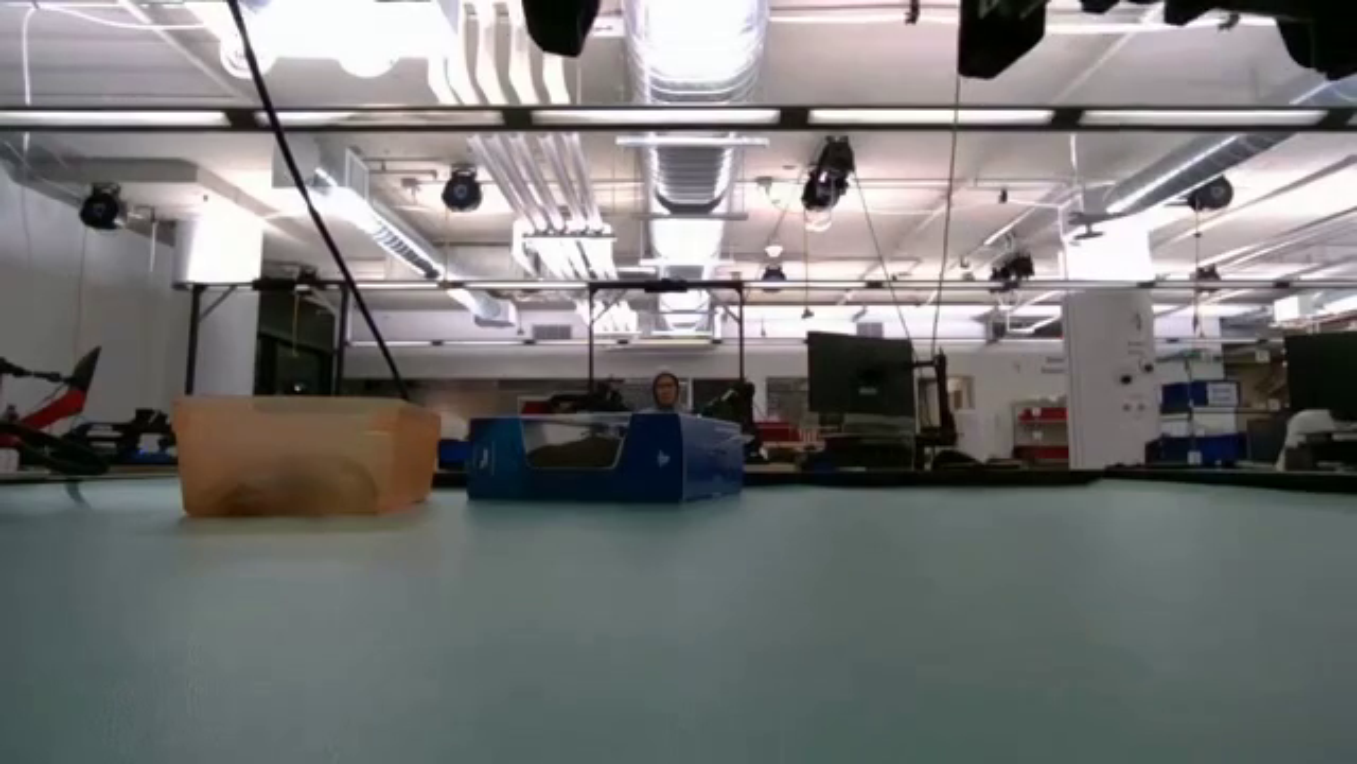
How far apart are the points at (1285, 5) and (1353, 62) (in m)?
0.071
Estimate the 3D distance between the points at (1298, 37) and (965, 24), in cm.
16.0
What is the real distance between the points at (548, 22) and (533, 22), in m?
0.014
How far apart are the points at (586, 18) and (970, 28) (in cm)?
20.6
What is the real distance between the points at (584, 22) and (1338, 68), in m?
0.369
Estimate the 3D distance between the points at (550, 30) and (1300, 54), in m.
0.374
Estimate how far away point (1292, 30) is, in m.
0.347
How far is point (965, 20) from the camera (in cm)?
36.7
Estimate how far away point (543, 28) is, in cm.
31.9
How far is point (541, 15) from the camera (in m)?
0.312
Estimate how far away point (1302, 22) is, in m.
0.338
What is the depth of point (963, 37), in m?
0.366
